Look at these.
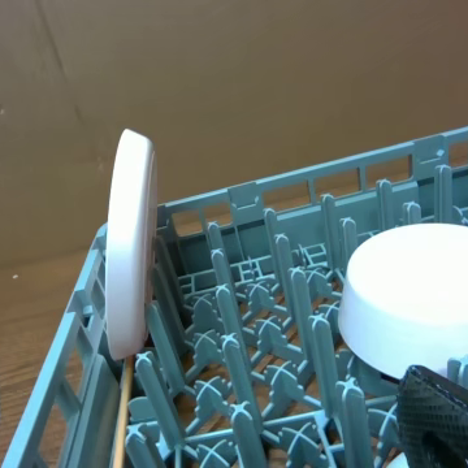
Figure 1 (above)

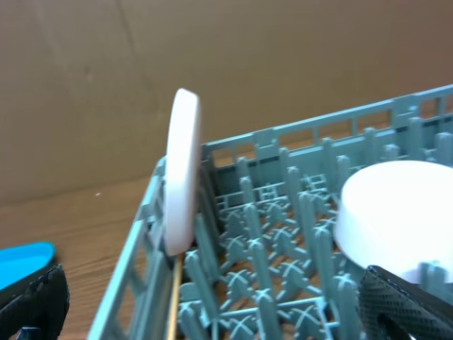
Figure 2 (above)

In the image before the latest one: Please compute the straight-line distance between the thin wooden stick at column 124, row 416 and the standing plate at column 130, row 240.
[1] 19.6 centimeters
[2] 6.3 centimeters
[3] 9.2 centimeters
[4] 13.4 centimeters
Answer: [4] 13.4 centimeters
